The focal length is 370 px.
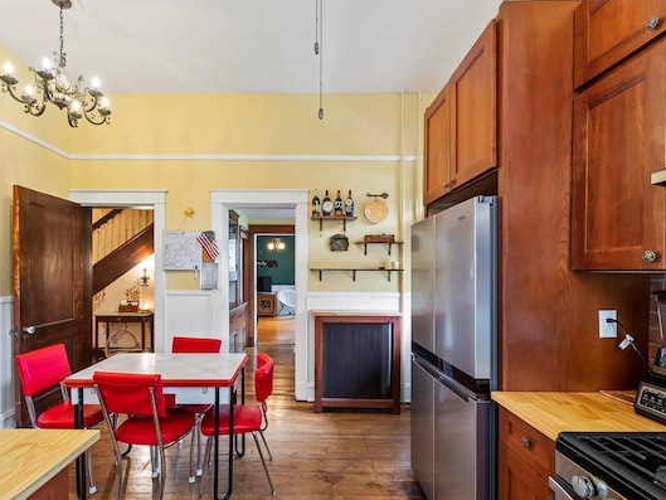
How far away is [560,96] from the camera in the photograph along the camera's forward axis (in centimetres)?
158

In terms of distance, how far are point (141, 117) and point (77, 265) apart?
65.7 inches

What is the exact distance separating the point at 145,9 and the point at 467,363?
10.3 ft

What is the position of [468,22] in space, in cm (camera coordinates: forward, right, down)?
(283, 105, -175)

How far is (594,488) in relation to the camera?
1.02 m

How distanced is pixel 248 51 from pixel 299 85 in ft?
2.33

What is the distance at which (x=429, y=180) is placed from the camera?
250 cm

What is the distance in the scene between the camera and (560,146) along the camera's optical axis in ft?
5.19

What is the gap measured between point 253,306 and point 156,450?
4243mm

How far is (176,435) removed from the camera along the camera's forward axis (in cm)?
221

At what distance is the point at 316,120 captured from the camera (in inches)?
158

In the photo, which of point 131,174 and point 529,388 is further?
point 131,174

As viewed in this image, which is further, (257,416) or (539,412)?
(257,416)

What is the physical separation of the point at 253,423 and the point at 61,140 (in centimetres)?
357

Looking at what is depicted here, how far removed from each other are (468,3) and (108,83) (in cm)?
344

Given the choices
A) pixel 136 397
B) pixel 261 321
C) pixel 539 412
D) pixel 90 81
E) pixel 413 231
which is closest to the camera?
pixel 539 412

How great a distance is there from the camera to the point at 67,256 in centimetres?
369

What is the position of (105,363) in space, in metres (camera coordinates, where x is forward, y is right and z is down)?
(2.65, -1.59, 0.79)

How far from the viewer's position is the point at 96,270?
5.92 metres

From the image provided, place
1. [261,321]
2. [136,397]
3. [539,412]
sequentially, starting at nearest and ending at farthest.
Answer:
[539,412]
[136,397]
[261,321]

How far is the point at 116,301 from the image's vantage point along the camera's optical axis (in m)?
6.24

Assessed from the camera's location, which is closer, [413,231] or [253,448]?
[413,231]

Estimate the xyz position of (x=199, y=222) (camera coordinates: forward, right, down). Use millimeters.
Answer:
(4042, -1429, -298)
